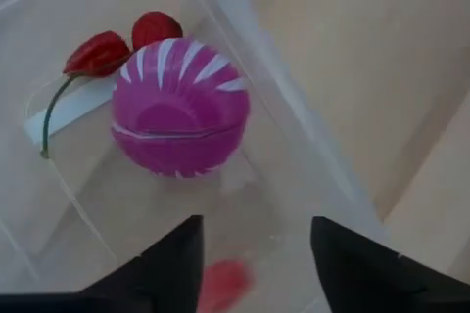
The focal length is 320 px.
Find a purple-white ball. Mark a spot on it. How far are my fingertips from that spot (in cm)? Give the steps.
Where the fingertips would meet: pixel (258, 234), depth: about 11.0 cm
Purple-white ball: pixel (180, 97), depth: about 11.0 cm
Ahead = object depth - fingertip depth = 11.0 - 11.0 = 0.0 cm
Right of the fingertips: about -2.7 cm
Down from the fingertips: about -4.7 cm
Total distance = sqrt(ahead^2 + right^2 + down^2) = sqrt(0.0^2 + (-2.7)^2 + (-4.7)^2) = 5.4 cm
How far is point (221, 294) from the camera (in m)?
0.159
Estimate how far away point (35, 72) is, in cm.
15.0
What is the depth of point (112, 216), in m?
0.154
